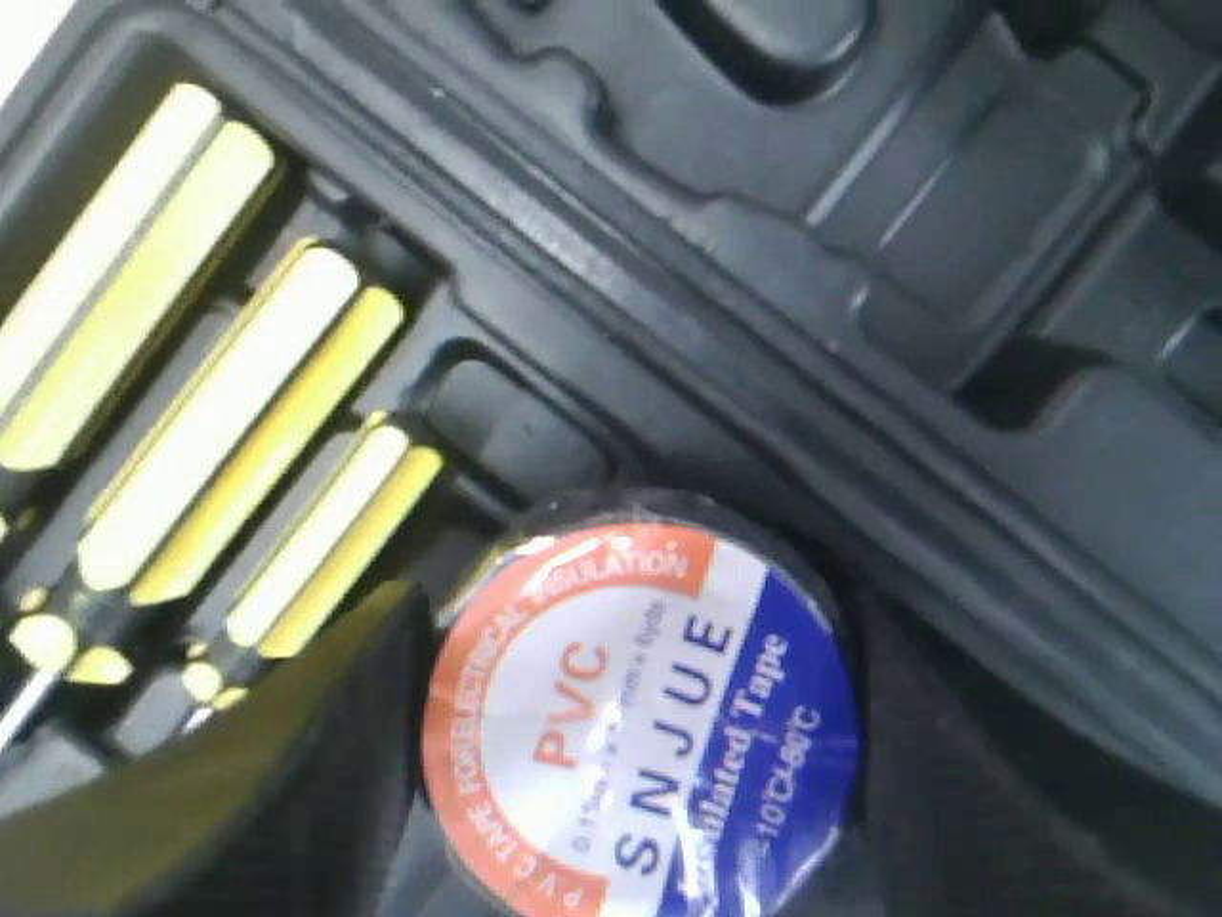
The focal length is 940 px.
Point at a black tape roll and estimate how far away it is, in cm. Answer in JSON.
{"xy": [629, 717], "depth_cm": 10.5}
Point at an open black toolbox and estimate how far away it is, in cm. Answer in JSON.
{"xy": [917, 249], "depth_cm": 15.3}
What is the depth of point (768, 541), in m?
0.112
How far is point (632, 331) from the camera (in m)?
0.132
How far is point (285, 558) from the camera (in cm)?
14.4
